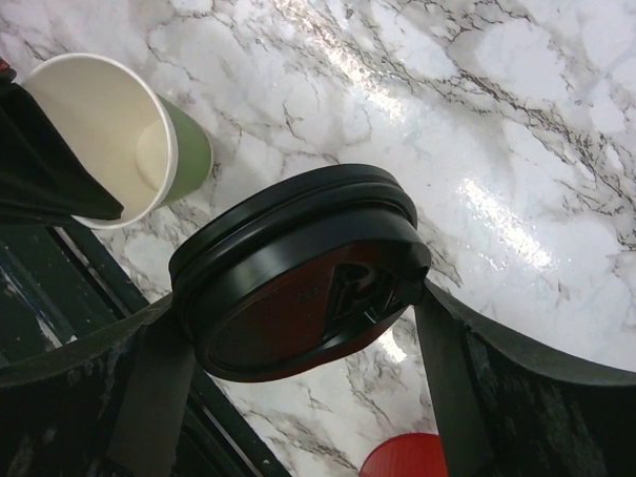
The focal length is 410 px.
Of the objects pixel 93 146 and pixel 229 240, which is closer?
pixel 229 240

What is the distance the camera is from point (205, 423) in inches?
14.12

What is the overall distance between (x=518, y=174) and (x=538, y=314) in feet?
0.32

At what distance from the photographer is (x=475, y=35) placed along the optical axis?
0.27m

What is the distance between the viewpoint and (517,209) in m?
0.28

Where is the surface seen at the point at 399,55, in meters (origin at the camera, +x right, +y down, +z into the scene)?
(0.057, -0.128, 0.285)

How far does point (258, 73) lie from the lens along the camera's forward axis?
311 millimetres

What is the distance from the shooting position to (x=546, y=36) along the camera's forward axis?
263 mm

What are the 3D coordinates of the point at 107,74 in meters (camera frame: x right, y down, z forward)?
(-0.112, -0.088, 0.220)

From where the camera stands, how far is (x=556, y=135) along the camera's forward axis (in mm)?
268

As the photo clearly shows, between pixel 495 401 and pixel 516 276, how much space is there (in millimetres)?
231

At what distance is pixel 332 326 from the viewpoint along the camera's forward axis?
0.14 m

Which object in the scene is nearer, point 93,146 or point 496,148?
point 93,146

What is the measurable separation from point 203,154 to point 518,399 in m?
0.27

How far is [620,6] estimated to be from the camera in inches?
9.89

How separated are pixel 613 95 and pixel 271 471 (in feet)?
1.25

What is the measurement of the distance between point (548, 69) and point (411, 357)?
22.0 cm

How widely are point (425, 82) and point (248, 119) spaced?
0.13 metres

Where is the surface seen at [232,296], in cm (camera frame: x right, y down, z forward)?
(-2.1, 1.4, 10.1)

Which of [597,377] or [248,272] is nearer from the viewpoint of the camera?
[597,377]

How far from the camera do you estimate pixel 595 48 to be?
25.7 centimetres

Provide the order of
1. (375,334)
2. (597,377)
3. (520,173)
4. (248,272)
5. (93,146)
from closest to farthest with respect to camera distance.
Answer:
1. (597,377)
2. (248,272)
3. (375,334)
4. (93,146)
5. (520,173)

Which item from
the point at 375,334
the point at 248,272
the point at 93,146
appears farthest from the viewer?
the point at 93,146
